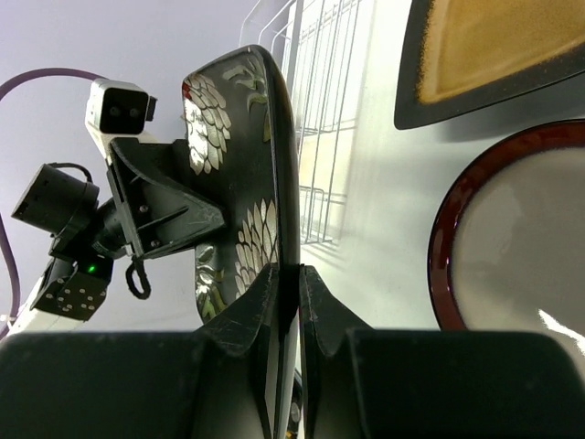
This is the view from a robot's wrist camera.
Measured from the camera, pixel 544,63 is 0.227m away.
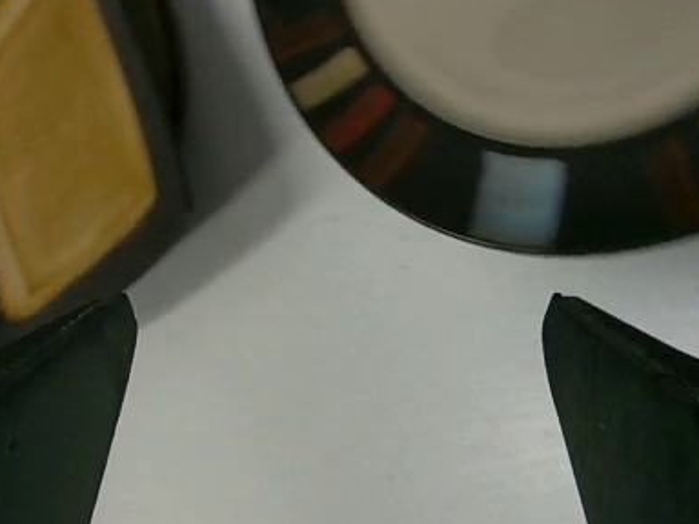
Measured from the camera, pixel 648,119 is 0.204m away.
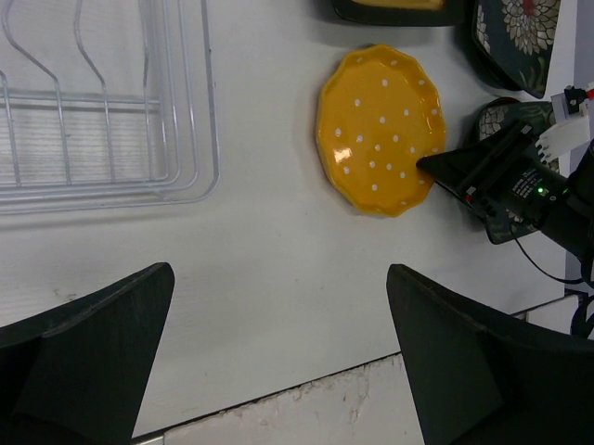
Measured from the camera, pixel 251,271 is 0.371m away.
